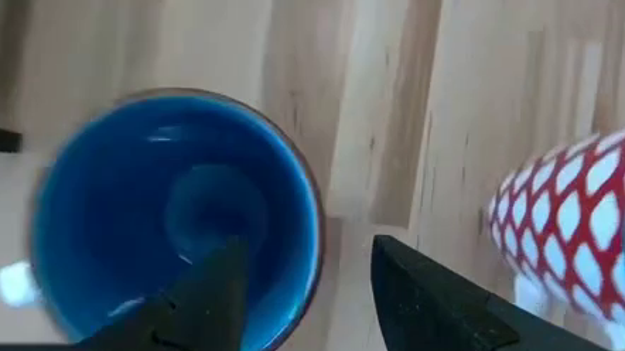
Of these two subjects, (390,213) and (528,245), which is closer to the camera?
(528,245)

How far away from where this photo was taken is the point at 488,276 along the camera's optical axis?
0.244 meters

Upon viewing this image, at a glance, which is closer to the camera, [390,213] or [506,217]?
[506,217]

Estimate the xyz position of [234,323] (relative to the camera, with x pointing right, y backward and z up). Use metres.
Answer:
(-0.014, -0.082, -0.027)

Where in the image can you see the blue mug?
(180,222)

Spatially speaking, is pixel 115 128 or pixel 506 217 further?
pixel 506 217

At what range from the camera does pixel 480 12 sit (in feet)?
0.811

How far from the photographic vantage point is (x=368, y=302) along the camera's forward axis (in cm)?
23.7

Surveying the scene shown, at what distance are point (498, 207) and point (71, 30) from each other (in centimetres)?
23.2

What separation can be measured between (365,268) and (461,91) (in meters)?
0.104

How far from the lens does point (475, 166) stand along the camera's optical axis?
245 mm

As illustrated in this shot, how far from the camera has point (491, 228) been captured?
0.241m

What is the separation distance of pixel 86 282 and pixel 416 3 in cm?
20.5

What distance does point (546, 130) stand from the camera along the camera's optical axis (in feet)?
0.818

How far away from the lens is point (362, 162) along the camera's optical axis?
0.239m

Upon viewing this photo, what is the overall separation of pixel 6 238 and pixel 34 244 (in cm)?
12.2

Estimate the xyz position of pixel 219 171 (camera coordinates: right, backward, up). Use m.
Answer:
(-0.036, -0.177, 0.001)

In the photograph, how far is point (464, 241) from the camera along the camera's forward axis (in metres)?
0.243
